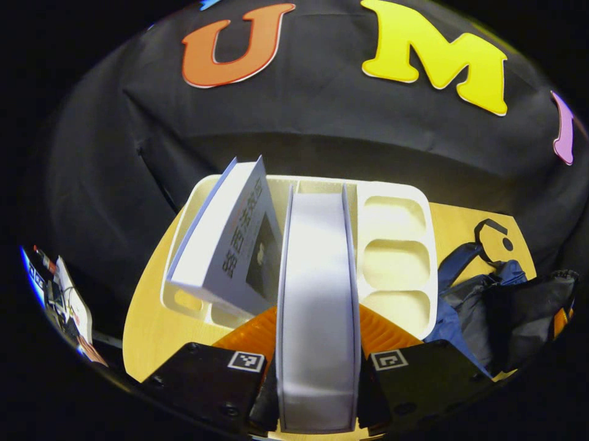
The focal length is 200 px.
far object the bookshelf at 397,245 vs the spot at 196,236 ... the bookshelf at 397,245
distance camera to the book at 317,306 ... 9.3 cm
which farther the spot at 257,175 vs the spot at 353,101 ... the spot at 353,101
distance camera to the spot at 220,301 ... 12.8 cm
front-most of the spot at 245,141, the spot at 192,329 ... the spot at 192,329
the spot at 352,155 depth (from camera) ... 40.1 cm
point-to-point distance the book at 317,306–the bookshelf at 397,245 ... 16.1 cm
the spot at 192,329 / the spot at 257,175 distance ... 33.1 cm
